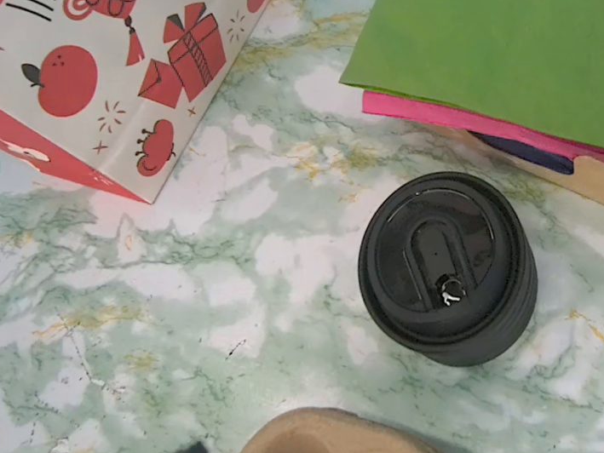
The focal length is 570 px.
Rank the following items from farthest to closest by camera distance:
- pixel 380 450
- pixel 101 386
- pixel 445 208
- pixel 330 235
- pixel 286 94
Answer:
pixel 286 94 > pixel 101 386 > pixel 330 235 > pixel 445 208 > pixel 380 450

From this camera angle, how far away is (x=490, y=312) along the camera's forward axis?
0.275m

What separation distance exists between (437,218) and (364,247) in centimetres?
4.4

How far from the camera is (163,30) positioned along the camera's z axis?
0.410 m

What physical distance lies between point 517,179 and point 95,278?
0.293 metres

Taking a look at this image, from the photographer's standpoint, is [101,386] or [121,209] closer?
[101,386]

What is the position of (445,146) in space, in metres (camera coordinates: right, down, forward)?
(0.097, -0.050, 0.376)

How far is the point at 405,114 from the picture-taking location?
1.067 ft

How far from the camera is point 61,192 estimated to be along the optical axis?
499 millimetres

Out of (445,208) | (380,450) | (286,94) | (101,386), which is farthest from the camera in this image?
(286,94)

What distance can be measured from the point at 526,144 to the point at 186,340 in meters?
0.242

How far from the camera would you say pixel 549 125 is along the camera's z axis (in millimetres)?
286

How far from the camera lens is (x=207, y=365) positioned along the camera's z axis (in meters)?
0.393

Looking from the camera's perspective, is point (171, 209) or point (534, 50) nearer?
point (534, 50)

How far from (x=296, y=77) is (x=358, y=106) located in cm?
6.1

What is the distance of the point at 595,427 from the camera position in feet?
0.924

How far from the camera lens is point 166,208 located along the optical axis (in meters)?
0.453

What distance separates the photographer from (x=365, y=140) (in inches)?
15.92

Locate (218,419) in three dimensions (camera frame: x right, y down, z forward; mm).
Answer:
(-41, 103, 377)

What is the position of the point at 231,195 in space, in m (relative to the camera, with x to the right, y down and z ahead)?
(-0.043, -0.022, 0.435)

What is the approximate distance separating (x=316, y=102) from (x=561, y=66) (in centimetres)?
19.2

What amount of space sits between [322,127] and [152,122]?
0.368 ft

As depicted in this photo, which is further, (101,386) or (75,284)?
(75,284)
